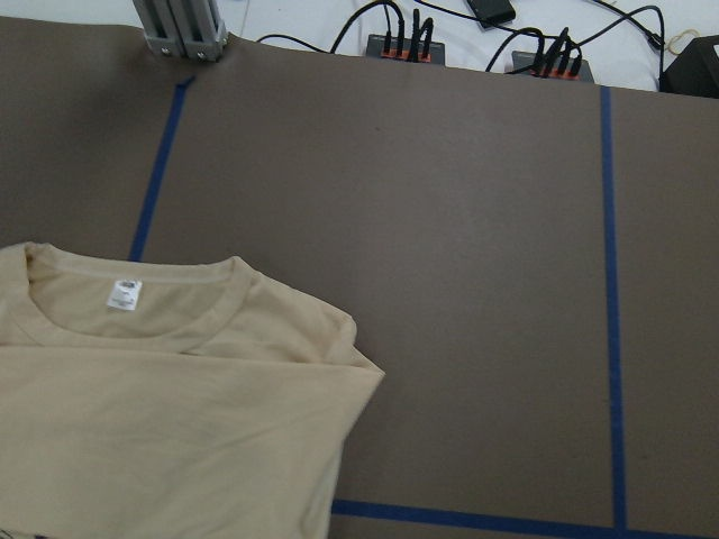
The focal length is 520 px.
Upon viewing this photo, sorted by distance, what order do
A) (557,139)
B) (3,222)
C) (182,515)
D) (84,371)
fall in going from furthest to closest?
(557,139) → (3,222) → (84,371) → (182,515)

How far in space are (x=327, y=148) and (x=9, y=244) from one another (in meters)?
0.276

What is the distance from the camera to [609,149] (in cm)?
48.4

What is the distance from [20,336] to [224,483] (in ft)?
0.640

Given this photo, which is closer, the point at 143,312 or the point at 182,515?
the point at 182,515

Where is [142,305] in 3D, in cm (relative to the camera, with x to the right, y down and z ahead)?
(-17.4, 3.0, 41.3)

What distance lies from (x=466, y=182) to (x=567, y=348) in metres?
0.166

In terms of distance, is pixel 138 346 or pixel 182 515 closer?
pixel 182 515

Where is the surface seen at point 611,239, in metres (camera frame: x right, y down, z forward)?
(0.219, -0.025, 0.453)

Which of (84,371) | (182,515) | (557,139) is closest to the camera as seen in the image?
(182,515)

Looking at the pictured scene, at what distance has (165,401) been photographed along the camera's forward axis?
39.0 centimetres

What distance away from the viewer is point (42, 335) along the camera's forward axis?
1.314 ft

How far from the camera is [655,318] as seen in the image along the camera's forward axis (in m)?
0.432

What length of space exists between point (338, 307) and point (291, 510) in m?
0.153

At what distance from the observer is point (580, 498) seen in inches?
15.08

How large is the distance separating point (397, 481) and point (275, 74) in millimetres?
373

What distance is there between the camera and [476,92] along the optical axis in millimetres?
498

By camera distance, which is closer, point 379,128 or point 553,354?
point 553,354

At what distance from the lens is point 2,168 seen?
17.54 inches

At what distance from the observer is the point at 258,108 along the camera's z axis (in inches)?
18.86

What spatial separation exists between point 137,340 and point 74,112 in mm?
223

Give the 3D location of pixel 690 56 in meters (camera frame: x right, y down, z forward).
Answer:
(0.378, -0.243, 0.594)

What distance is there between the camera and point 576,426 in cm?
40.0
